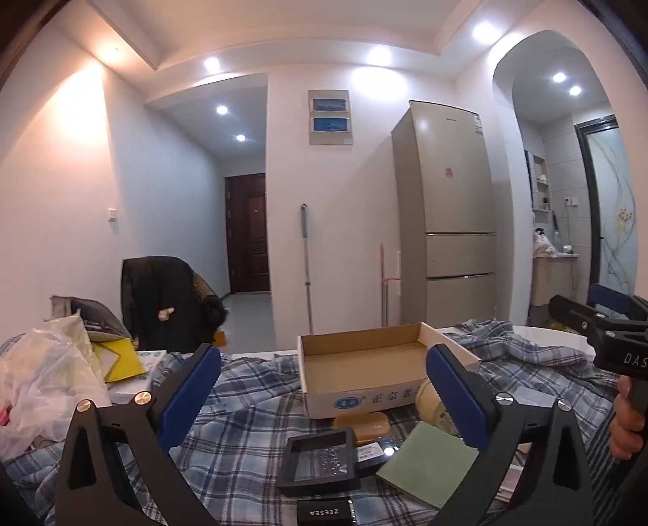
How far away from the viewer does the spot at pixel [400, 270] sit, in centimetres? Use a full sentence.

From where the picture was taken, the spot at pixel [400, 270] is about 174.9 centimetres away.

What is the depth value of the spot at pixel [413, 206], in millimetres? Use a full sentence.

The range from the camera to the spot at pixel [413, 206] is 1408 millimetres.

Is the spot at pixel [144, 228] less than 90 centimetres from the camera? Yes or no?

no

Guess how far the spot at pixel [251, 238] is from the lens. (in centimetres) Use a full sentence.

The distance between the lens and the spot at pixel [251, 238] is 421.1 centimetres.

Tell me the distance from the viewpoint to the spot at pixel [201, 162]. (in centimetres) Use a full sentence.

The camera sees the spot at pixel [201, 162] at a depth of 309.6 centimetres.

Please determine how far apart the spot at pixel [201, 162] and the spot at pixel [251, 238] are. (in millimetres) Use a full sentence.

The estimated distance from the spot at pixel [251, 238] to the spot at pixel [201, 162] is 1612 millimetres.

